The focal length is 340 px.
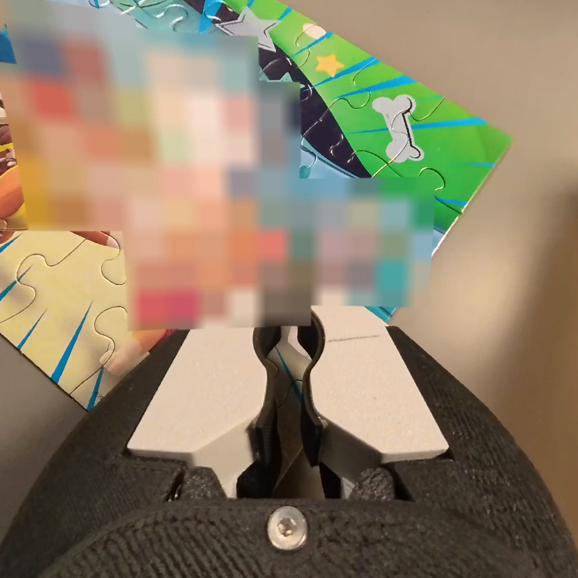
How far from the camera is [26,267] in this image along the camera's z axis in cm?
15.1

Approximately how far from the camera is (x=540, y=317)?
153mm

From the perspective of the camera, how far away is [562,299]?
0.512 feet

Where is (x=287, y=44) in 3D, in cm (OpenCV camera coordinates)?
(0.0, -14.2, 20.0)

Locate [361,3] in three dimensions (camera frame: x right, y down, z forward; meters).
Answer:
(0.046, -0.177, 0.212)

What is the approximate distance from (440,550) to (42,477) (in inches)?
2.64

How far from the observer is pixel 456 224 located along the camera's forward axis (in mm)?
167

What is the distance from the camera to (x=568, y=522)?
0.13 metres

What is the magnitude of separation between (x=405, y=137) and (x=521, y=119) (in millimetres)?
69

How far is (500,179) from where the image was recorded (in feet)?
0.58

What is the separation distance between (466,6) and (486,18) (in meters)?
0.01

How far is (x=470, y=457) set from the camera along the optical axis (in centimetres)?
6.3

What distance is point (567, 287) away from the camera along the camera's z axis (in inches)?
6.23

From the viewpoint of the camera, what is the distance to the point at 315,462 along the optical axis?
131 mm

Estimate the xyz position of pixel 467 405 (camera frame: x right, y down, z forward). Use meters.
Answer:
(0.039, 0.025, 0.073)
